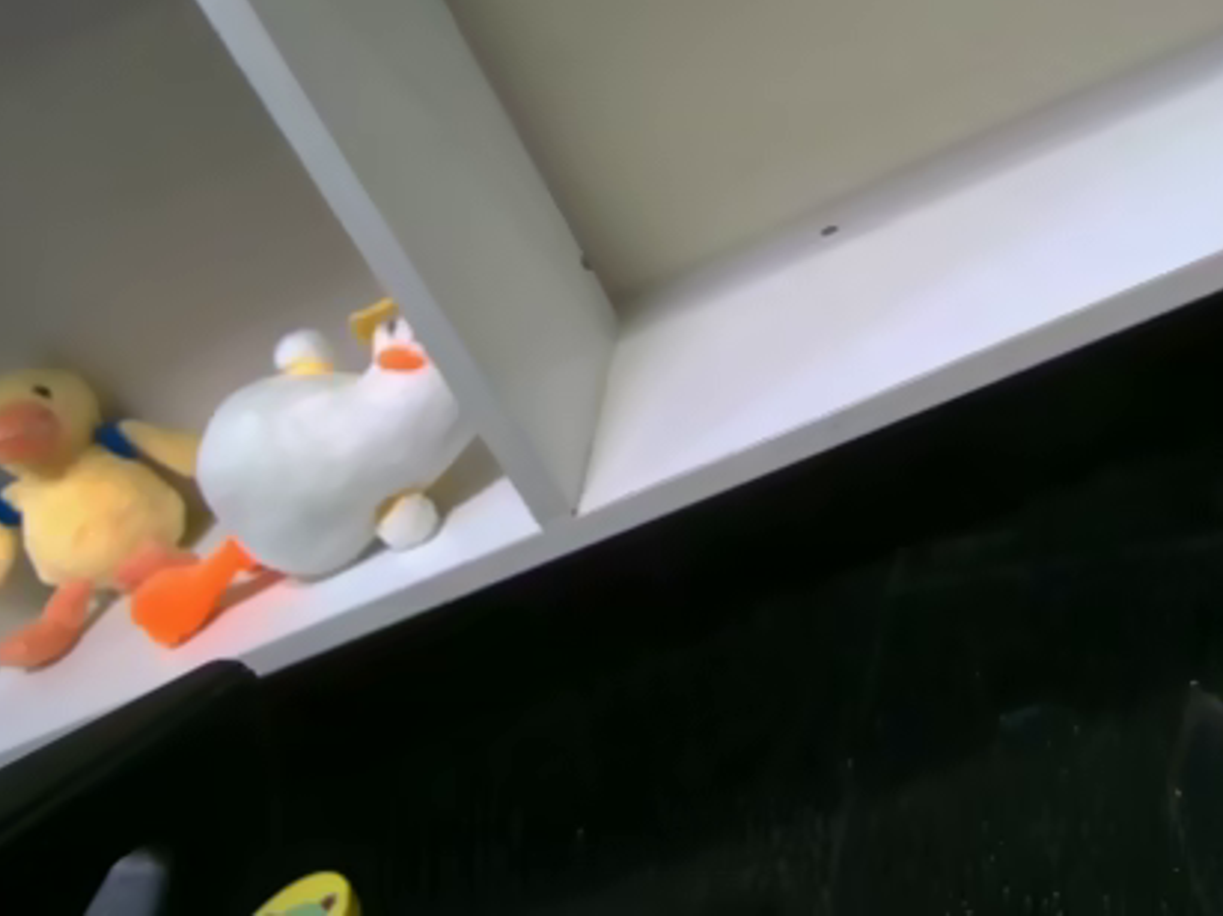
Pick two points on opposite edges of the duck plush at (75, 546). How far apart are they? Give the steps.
Actual size ≈ 12.7 cm
Opposite edges: (73, 642), (81, 377)
Size in the image = √((81 - 73)² + (642 - 377)²) = 265 px
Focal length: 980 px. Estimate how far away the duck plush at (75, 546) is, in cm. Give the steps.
Distance from the camera = focal length · actual size / size in the image = 980 · 12.7 / 265 = 47.0 cm
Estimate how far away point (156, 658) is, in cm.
38.7
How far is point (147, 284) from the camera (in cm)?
46.9
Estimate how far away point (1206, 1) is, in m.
0.464
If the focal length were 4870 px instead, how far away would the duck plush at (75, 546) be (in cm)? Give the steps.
Distance from the camera = focal length · actual size / size in the image = 4870 · 12.7 / 265 = 233.4 cm
